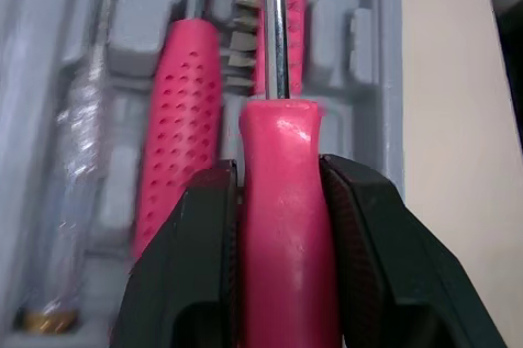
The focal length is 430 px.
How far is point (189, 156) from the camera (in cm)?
11.9
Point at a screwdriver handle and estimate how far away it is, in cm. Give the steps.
Position in the image: (185, 103)
Opposite edges: (148, 135), (216, 143)
Span in pixels = √((216 - 148)² + (143 - 135)²) = 68 px
Real span ≈ 2.0 cm
Distance = focal length × real span / span in pixels = 430 × 2.0 / 68 = 12.6 cm
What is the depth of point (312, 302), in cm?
7.4
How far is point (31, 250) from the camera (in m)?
0.11
